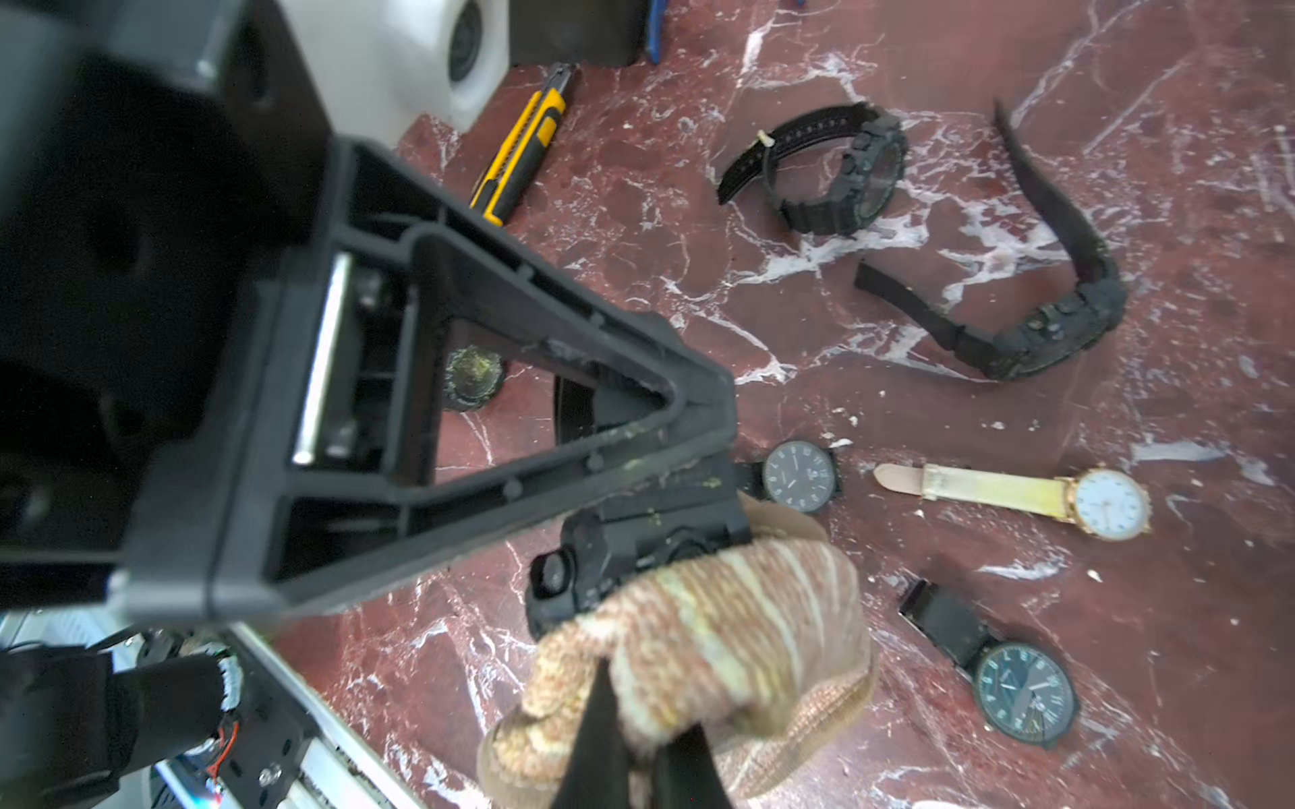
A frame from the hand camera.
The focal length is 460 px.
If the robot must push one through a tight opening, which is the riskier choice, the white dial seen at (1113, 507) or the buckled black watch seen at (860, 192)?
the buckled black watch
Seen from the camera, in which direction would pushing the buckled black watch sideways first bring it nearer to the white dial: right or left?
right
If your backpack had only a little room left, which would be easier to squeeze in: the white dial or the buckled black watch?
the white dial
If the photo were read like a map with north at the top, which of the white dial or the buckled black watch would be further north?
the buckled black watch
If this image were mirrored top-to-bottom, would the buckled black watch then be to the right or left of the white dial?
left
